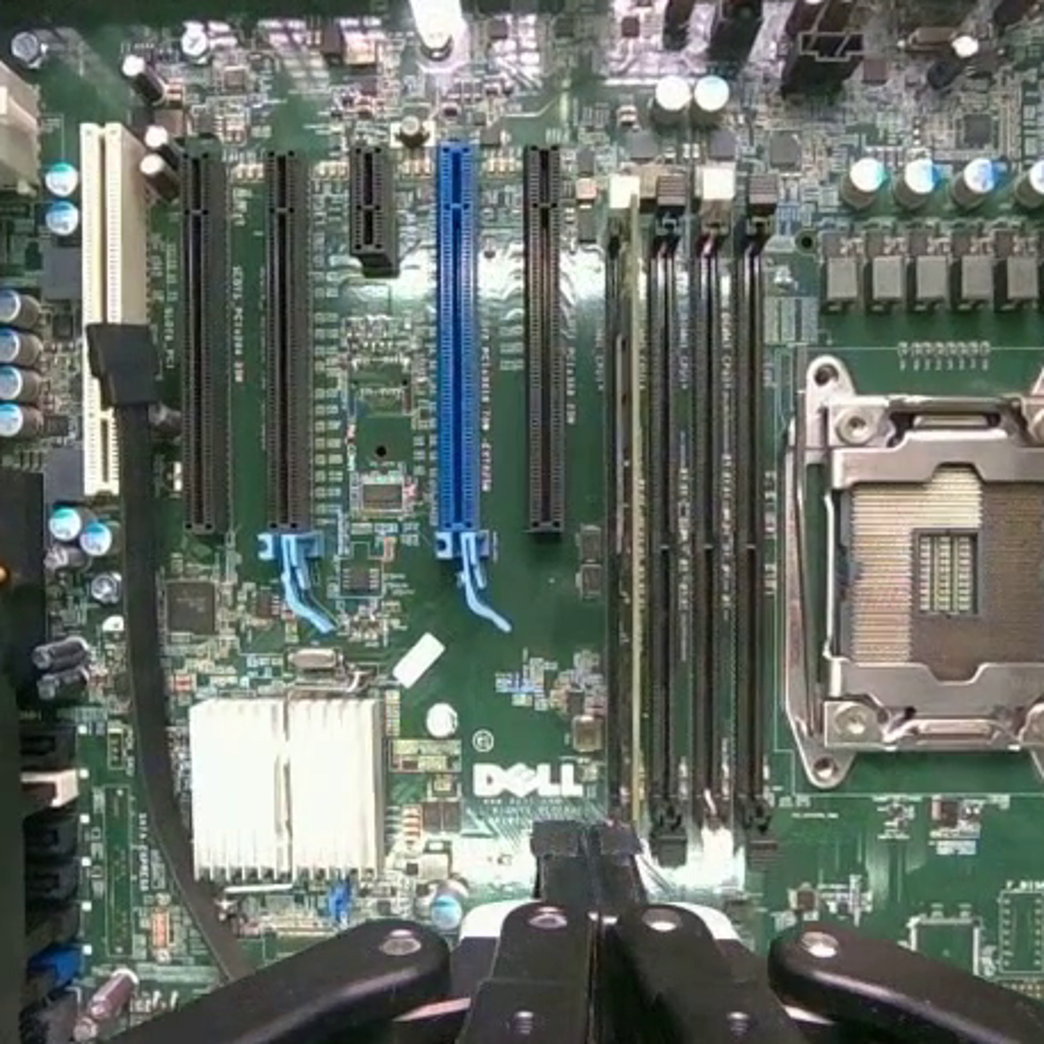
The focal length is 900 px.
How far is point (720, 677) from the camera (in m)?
0.215
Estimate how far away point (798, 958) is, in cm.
9.8
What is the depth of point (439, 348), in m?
0.210
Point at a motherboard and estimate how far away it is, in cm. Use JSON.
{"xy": [638, 458], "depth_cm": 21.4}
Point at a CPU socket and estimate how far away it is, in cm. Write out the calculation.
Location: (944, 629)
Opposite edges: (948, 396), (948, 750)
Size in pixels = 750 − 396 = 354 px
True size ≈ 8.4 cm
Depth = focal length × true size ÷ size in pixels = 900 × 8.4 ÷ 354 = 21.4 cm
